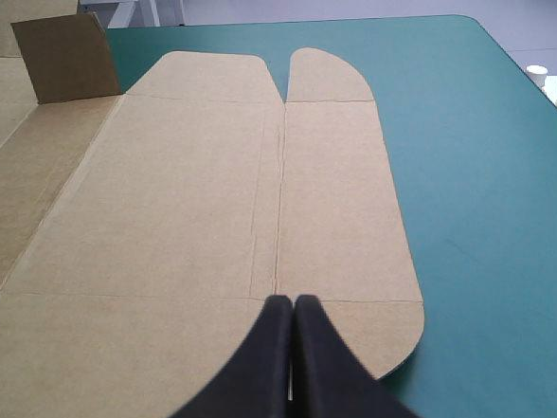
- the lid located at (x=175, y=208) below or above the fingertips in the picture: Above.
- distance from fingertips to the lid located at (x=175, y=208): 280 mm.
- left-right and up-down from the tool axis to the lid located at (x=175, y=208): Left: 93 mm, then down: 65 mm.
